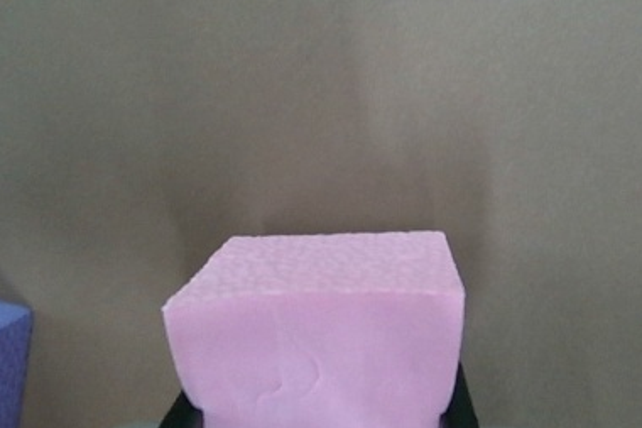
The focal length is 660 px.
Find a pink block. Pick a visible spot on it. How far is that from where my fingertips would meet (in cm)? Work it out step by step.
Where the fingertips would meet: at (329, 417), depth ≈ 16.4 cm
Pink block: at (315, 344), depth ≈ 12.7 cm
Ahead = object depth − fingertip depth = 12.7 − 16.4 = -3.7 cm
Right of the fingertips ≈ 0.0 cm
Down from the fingertips ≈ -2.8 cm
Total distance = √(ahead² + right² + down²) = √((-3.7)² + 0.0² + (-2.8)²) = 4.6 cm
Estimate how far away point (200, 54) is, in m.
0.19
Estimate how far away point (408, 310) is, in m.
0.13
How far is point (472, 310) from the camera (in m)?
0.19
